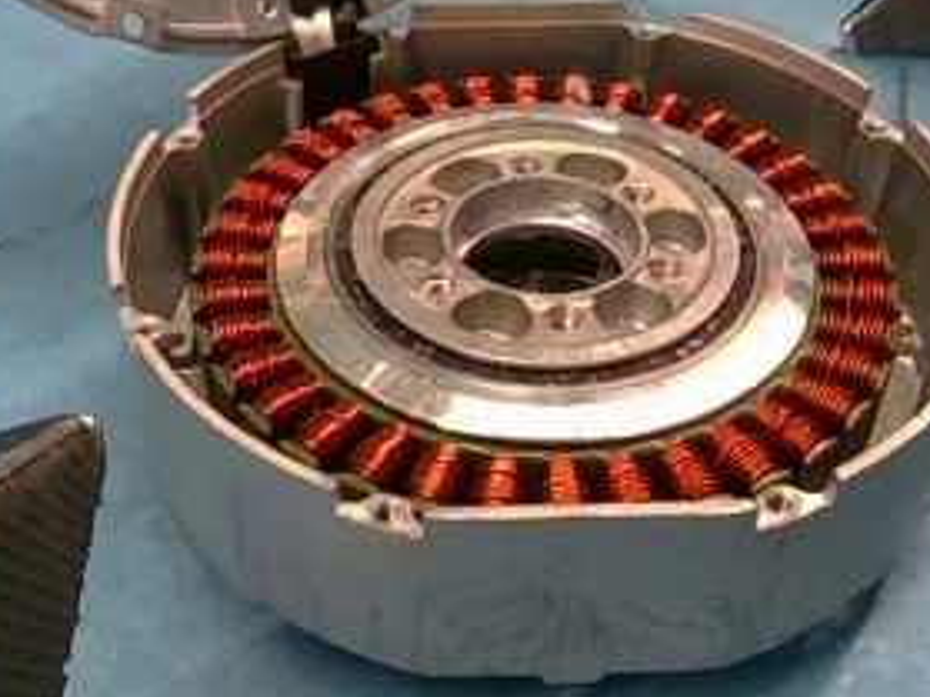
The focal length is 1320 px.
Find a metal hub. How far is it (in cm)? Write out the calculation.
Pixel: (418, 281)
Edges: (275, 275), (815, 275)
Apparent size = 815 - 275 = 540 px
Physical size ≈ 6.0 cm
Distance from the camera = focal length * physical size / apparent size = 1320 * 6.0 / 540 = 14.7 cm
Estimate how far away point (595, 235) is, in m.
0.153
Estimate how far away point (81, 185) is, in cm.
20.4
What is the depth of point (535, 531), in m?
0.111
